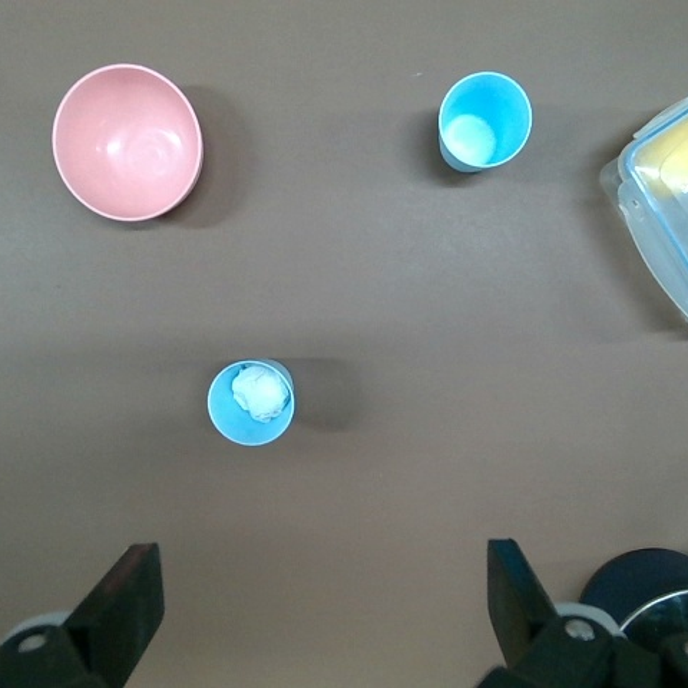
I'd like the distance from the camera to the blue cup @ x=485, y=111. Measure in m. 0.508 m, roughly.
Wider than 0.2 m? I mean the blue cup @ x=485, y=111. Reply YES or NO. NO.
